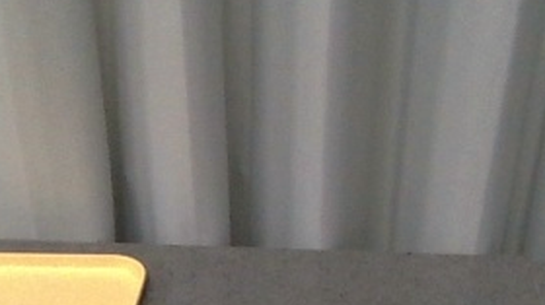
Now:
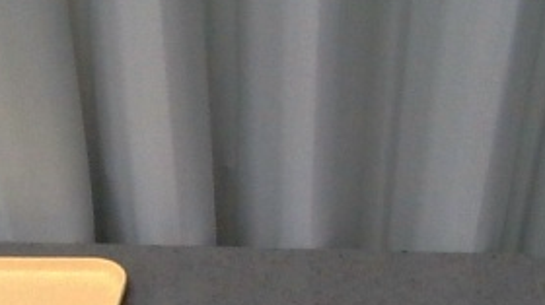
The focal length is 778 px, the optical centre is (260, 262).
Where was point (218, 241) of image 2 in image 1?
[232, 242]
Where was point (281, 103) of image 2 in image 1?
[293, 111]
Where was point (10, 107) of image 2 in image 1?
[39, 112]
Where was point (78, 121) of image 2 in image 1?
[102, 126]
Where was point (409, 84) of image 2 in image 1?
[415, 93]
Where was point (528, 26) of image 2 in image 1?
[527, 39]
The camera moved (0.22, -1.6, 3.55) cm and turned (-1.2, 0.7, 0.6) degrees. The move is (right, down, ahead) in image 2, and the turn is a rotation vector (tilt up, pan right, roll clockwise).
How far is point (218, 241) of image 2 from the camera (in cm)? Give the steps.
Same point in image 1: (232, 242)
Lens distortion: small
With the camera's turn undone = (232, 242) rotated by (1.2, -0.7, -0.6) degrees = (222, 226)
Parallax in y = 226 - 241 = -15 px
Pixels from centre = 226 - 262 = -36 px
Depth = (focal length × move down - pixels from centre × move ahead) / parallax = (778 × (-1.6) - (-36) × 3.55) / (-15) = (-1244.8 - (-127.8)) / (-15) = -1117 / (-15) = 74.5 cm
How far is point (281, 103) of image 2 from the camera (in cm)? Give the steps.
Same point in image 1: (293, 111)
Lens distortion: small
With the camera's turn undone = (293, 111) rotated by (1.2, -0.7, -0.6) degrees = (282, 94)
Parallax in y = 94 - 103 = -9 px, too small to triangulate
Depth ≈ 64.6 cm
